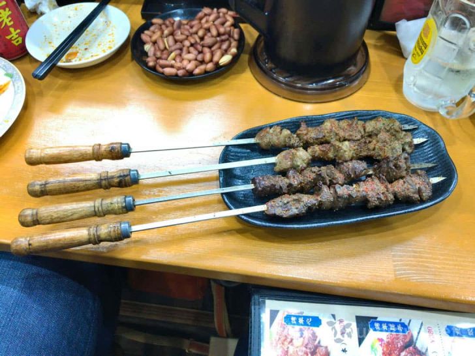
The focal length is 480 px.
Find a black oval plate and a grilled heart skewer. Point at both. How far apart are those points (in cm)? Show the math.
Black oval plate: at (331, 216), depth ≈ 47.6 cm
Grilled heart skewer: at (275, 207), depth ≈ 45.9 cm
Offset across the image ≈ 5.8 cm
Depth offset = 47.6 − 45.9 = 1.7 cm
Distance = √(offset across the image² + depth offset²) = √(5.8² + 1.7²) = 6.0 cm
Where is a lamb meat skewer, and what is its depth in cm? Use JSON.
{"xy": [256, 187], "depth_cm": 47.3}
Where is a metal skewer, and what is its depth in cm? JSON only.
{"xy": [114, 232], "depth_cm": 42.7}
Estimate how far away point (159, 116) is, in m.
0.576
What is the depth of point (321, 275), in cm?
44.9
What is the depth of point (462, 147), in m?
0.537
